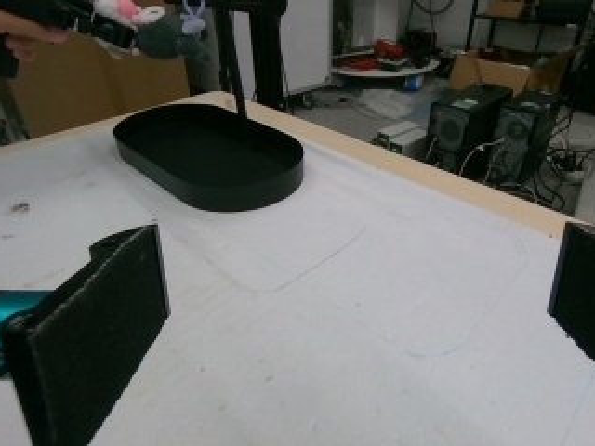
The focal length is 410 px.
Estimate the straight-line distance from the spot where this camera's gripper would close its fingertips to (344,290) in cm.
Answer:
21.5

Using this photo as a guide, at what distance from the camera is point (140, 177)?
0.49 metres

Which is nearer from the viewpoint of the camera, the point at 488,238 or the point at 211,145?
the point at 488,238

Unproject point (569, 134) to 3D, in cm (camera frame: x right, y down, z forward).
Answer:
(147.5, -47.9, 211.3)

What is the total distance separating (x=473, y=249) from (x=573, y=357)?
0.12 metres

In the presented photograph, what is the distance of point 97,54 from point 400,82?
194.6 centimetres

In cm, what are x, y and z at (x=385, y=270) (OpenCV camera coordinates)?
(7.4, 4.0, 33.7)

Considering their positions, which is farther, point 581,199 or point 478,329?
point 581,199

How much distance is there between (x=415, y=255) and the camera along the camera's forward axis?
35.2 centimetres

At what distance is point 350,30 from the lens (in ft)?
9.76

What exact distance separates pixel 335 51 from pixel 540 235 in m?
2.83

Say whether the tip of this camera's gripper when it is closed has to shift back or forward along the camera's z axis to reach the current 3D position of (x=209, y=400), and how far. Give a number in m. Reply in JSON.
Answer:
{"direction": "forward", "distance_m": 0.137}

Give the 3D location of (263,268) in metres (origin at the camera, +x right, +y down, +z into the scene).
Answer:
(-0.029, 0.039, 0.347)

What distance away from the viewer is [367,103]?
264.4 cm

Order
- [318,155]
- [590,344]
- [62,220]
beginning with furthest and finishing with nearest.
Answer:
[318,155] > [62,220] > [590,344]

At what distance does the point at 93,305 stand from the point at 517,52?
2.92m

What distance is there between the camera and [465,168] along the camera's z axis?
5.277ft

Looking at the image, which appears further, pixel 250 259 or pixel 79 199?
pixel 79 199

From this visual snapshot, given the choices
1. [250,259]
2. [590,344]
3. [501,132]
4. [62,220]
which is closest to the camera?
[590,344]

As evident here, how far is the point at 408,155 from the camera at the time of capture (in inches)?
69.26

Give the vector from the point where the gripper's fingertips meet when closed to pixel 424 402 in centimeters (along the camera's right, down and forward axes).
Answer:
(6.3, 10.2, 12.8)

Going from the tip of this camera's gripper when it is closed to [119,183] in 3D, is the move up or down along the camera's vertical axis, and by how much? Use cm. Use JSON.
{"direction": "up", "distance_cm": 5.3}

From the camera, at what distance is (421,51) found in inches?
115.30

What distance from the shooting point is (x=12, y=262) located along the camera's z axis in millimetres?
366

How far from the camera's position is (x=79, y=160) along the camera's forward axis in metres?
0.54

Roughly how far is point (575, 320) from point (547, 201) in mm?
1759

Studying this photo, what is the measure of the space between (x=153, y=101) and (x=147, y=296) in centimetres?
218.9
